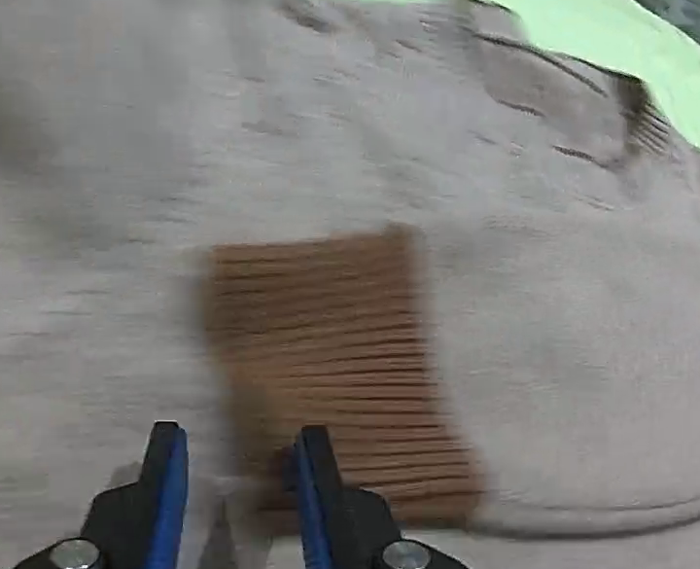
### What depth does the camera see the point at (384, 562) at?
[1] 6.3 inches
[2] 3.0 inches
[2]

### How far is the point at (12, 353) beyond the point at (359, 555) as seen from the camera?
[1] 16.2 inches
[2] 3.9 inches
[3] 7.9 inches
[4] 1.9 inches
[4]

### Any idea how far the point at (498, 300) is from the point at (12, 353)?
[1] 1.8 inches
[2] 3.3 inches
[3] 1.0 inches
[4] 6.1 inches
[4]

